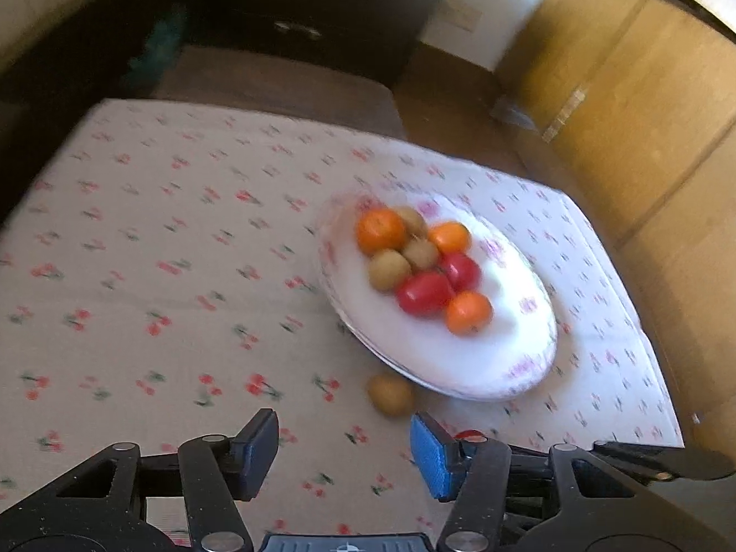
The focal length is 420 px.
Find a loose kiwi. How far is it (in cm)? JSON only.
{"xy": [391, 394], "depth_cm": 22.0}
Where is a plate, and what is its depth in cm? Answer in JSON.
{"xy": [465, 359], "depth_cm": 26.8}
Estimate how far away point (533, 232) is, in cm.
40.6
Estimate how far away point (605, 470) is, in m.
0.075
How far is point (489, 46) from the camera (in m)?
1.143
